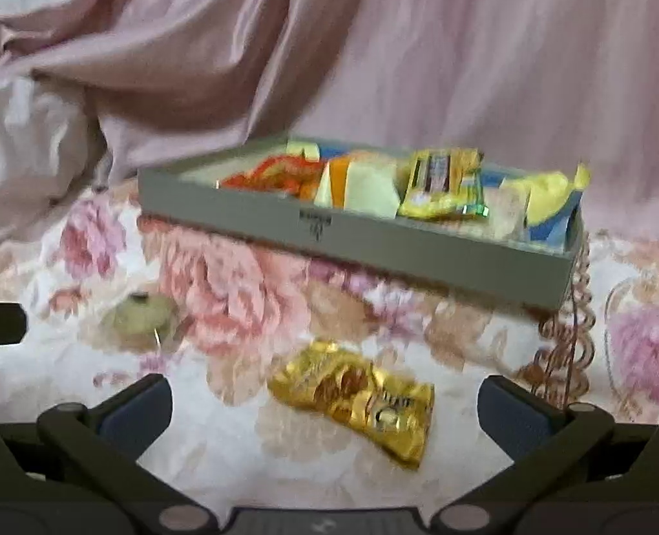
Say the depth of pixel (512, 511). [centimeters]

approximately 5.6 centimeters

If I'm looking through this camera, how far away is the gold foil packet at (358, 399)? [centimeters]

approximately 27.6 centimeters

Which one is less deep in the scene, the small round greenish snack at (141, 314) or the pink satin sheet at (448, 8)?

the small round greenish snack

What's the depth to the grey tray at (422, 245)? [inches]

approximately 11.1 inches

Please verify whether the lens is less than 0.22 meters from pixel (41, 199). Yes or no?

no

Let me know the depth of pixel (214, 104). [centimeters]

approximately 56.0 centimeters

